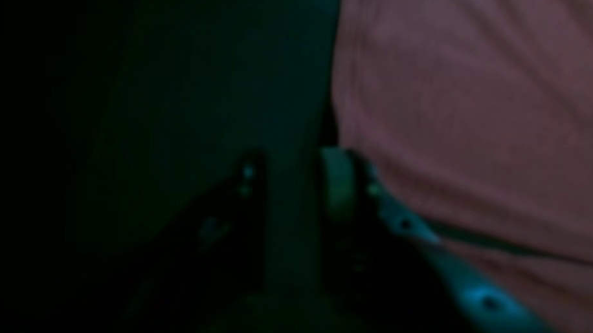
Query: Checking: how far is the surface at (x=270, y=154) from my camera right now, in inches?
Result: That's 8.0 in.
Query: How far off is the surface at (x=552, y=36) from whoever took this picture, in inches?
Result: Depth: 15.0 in.
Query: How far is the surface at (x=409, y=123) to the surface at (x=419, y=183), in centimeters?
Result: Straight line: 4.5 cm.
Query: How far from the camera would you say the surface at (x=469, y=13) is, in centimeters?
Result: 33.3 cm, roughly.
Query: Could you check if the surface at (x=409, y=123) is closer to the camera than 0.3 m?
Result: yes
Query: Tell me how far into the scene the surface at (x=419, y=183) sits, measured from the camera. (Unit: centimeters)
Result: 24.1 cm, roughly.
